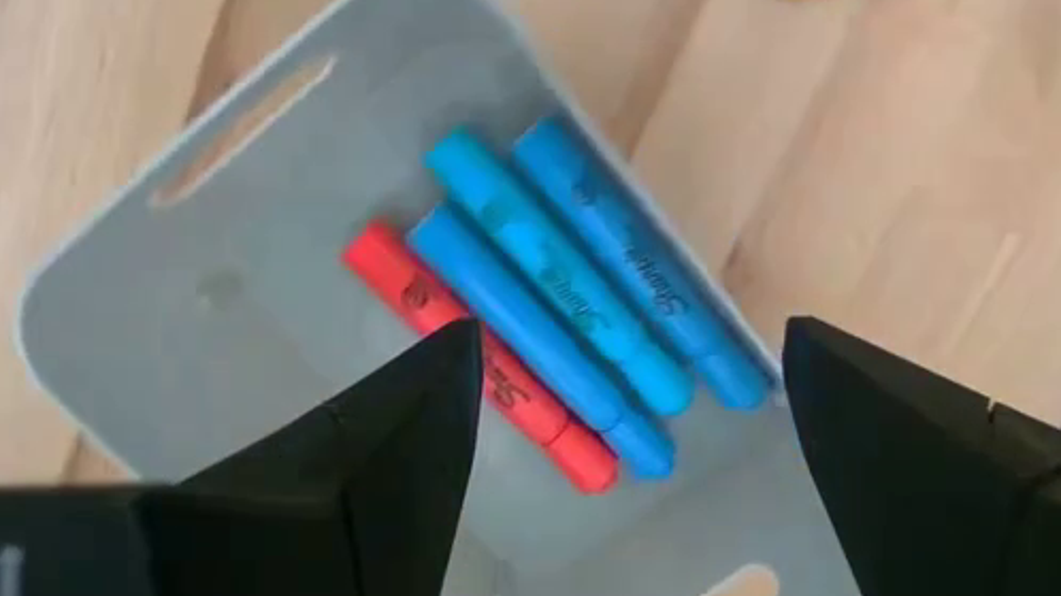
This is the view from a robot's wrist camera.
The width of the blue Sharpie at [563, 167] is 0.8 inches.
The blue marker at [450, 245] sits 8.6 inches from the camera.
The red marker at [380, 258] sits 8.6 inches from the camera.
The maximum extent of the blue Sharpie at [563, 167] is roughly 4.5 inches.
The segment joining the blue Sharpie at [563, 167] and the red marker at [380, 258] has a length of 2.6 inches.
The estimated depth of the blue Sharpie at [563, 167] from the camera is 8.2 inches.
